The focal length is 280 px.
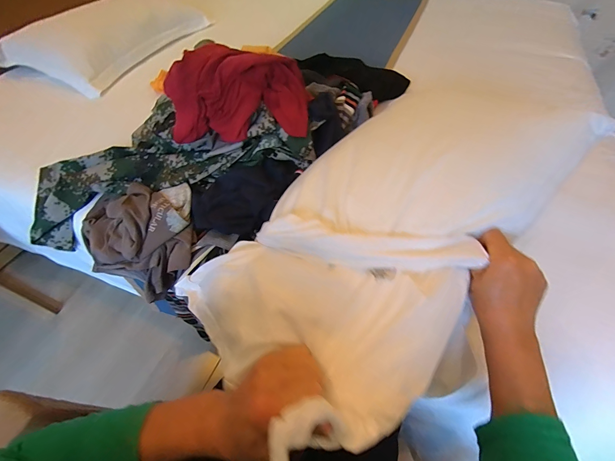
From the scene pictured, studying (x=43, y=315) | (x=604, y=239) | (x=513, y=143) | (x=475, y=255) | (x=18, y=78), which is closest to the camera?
(x=475, y=255)

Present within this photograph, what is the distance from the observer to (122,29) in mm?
1123

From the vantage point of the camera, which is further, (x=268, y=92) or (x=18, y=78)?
(x=18, y=78)

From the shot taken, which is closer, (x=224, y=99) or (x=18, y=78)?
(x=224, y=99)

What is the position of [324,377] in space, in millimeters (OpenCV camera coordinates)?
(16, 138, 266)

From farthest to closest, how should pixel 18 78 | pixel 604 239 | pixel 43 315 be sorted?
pixel 43 315 > pixel 18 78 > pixel 604 239

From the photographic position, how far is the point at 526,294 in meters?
0.307

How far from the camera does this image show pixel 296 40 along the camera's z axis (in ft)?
3.860

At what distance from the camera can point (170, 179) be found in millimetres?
609

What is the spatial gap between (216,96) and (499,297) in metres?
0.558

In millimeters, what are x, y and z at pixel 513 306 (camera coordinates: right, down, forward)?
(222, 82, 305)

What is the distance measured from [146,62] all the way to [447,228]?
1.283 m

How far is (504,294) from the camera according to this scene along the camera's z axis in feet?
1.008

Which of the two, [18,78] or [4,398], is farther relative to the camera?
[18,78]

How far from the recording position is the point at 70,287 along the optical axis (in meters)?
1.174

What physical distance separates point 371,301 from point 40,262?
1609mm

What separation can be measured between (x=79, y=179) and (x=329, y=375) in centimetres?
68.6

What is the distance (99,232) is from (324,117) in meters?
0.527

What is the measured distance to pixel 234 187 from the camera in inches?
22.59

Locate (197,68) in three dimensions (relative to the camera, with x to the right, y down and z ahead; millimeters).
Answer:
(-205, -301, 525)

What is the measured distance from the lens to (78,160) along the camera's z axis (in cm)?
65.9

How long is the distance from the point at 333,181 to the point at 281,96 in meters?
0.266

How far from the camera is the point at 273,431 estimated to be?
0.684ft
